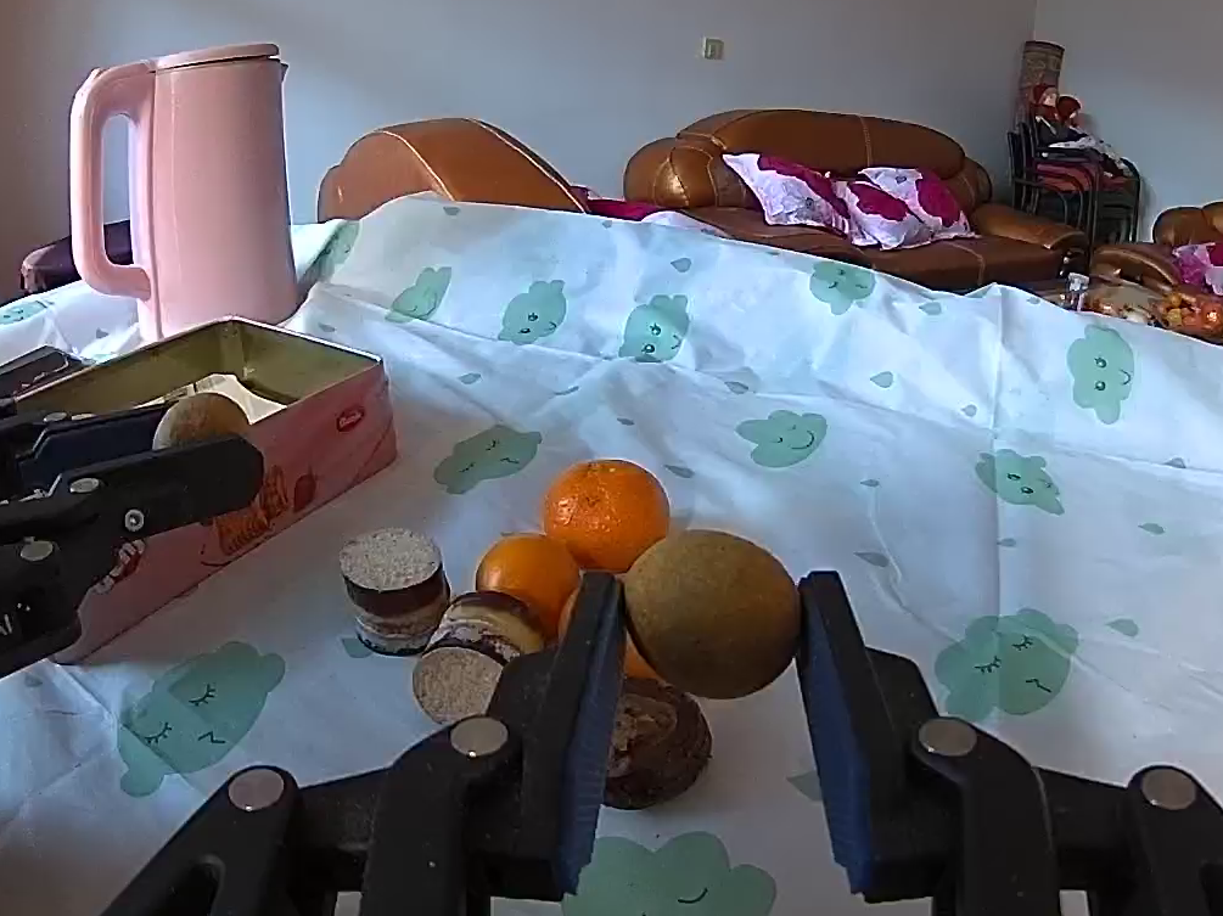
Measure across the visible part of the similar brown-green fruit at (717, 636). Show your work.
True size ≈ 2.6 cm
Opposite edges: (702, 531), (726, 697)
Size in the image = √((726 − 702)² + (697 − 531)²) = 168 px
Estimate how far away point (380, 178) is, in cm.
150.2
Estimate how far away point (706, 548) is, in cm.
11.2
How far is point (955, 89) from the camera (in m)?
3.782
